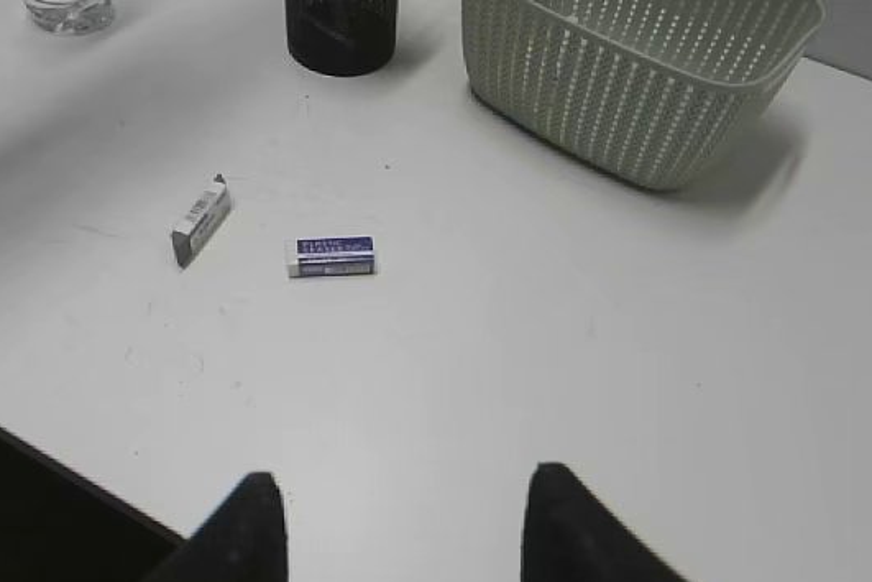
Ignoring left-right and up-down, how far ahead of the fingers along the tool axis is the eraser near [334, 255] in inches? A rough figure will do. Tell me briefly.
13 inches along the approach axis.

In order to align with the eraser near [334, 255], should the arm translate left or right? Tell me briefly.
Easy: left.

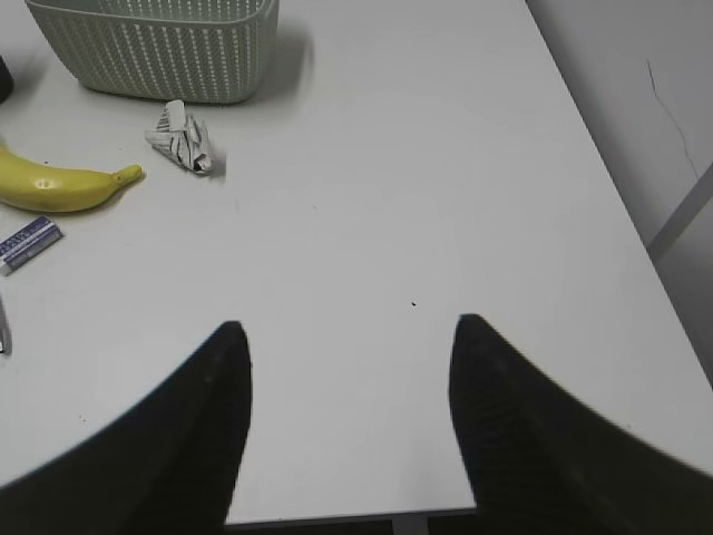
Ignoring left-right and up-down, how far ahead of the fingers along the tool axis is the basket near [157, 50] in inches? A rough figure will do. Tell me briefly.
15 inches along the approach axis.

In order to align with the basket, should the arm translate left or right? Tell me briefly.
Easy: left.

